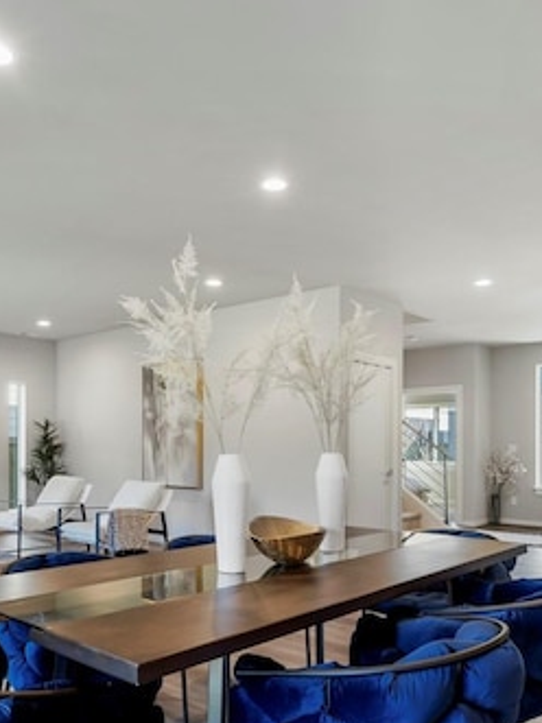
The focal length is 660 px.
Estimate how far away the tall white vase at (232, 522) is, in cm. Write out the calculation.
Opposite edges: (229, 453), (229, 575)
Actual size ≈ 39.4 cm
Apparent size = 575 − 453 = 122 px
Depth = focal length × actual size / apparent size = 660 × 39.4 / 122 = 213.1 cm
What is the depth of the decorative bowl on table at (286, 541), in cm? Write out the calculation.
Opposite edges: (248, 525), (322, 542)
Actual size ≈ 24.3 cm
Apparent size = √((322 − 248)² + (542 − 525)²) = 76 px
Depth = focal length × actual size / apparent size = 660 × 24.3 / 76 = 211.0 cm
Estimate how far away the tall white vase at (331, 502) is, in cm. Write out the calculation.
Opposite edges: (331, 451), (331, 553)
Actual size ≈ 39.3 cm
Apparent size = 553 − 451 = 102 px
Depth = focal length × actual size / apparent size = 660 × 39.3 / 102 = 254.3 cm
